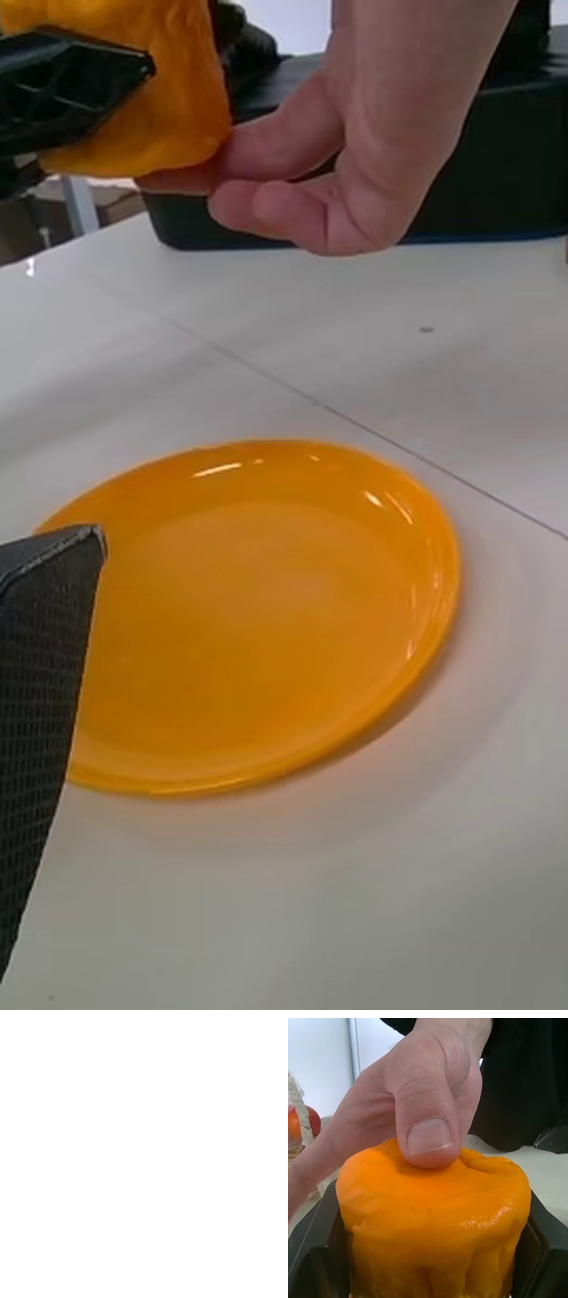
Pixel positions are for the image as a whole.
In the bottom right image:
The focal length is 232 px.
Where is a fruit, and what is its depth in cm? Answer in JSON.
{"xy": [433, 1216], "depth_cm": 5.5}
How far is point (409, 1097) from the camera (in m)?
0.073
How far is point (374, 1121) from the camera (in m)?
0.131
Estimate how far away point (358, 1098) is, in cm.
12.7
